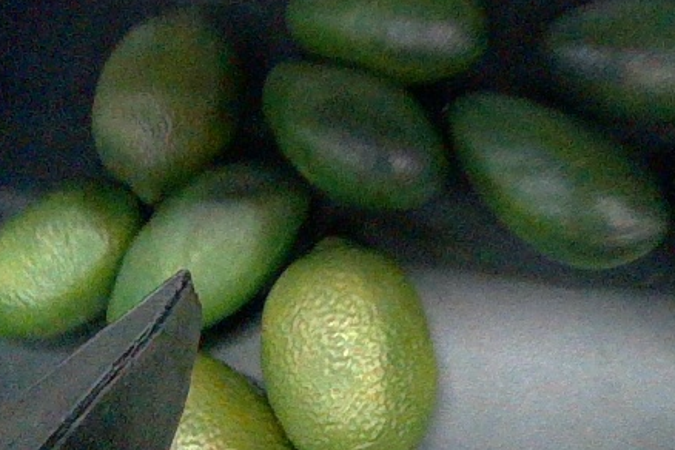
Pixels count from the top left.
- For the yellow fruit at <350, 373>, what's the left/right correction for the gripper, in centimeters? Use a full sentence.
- The lateral shift required before the jaws line up with the yellow fruit at <350, 373> is 2 cm left.
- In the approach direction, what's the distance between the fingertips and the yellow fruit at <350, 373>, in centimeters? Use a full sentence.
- In the pointing direction, the distance still to close between the jaws and the yellow fruit at <350, 373> is 6 cm.
